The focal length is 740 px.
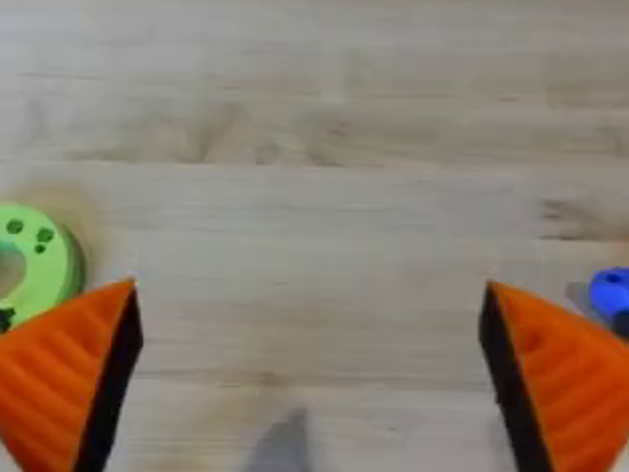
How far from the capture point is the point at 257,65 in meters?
0.495

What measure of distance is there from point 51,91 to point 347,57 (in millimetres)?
198

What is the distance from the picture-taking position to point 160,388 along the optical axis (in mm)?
405

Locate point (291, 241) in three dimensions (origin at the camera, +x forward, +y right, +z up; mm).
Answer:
(442, -14, -3)

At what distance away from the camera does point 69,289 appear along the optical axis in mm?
416

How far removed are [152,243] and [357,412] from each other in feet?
0.518

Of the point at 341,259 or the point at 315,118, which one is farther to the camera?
the point at 315,118

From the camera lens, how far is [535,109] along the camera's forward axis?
0.479 meters

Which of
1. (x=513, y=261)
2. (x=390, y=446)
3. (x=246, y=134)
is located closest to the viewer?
(x=390, y=446)

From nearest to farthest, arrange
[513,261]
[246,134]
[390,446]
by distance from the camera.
[390,446], [513,261], [246,134]

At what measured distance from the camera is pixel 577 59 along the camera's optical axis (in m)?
0.494

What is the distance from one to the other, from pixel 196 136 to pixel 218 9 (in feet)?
0.338

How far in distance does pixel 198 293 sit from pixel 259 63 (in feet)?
0.543

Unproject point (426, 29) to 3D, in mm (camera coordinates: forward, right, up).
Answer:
(506, 75, 139)

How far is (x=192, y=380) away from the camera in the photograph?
40.7 centimetres

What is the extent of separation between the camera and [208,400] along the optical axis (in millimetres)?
403

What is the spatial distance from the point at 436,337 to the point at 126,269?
18.6 centimetres

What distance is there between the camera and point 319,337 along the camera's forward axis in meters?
0.417

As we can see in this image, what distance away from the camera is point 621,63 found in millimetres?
492

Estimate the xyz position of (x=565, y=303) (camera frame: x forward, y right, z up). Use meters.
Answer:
(0.425, 0.143, -0.039)

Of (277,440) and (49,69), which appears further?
(49,69)

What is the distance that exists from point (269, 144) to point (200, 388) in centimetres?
16.0
